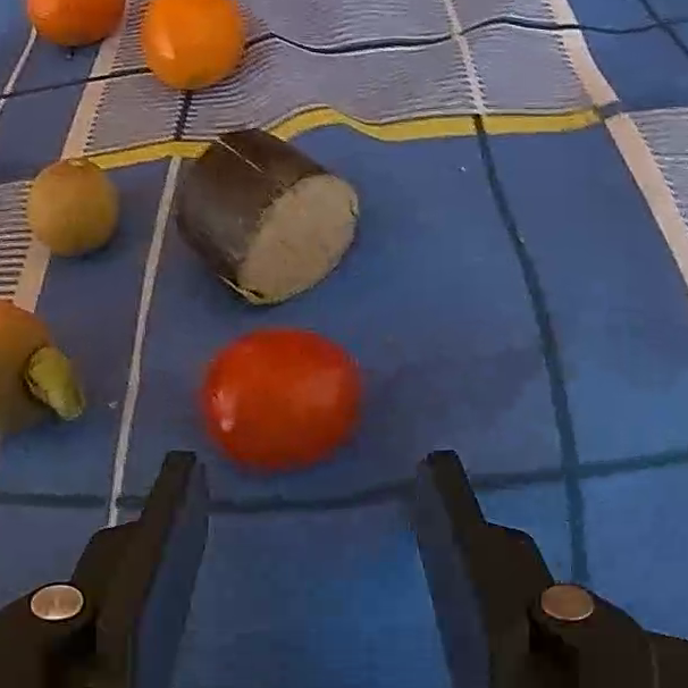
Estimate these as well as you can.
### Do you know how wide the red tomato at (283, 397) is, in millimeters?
Something like 32 mm.

